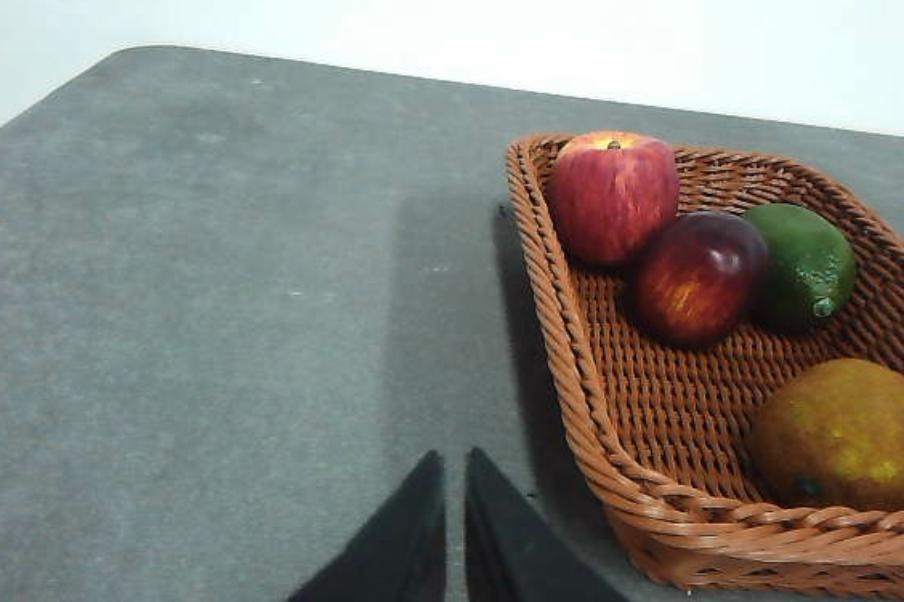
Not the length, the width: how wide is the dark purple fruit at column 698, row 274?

7.0 cm

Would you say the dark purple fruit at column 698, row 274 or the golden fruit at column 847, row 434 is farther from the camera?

the dark purple fruit

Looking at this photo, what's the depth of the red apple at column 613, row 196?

37.0 cm

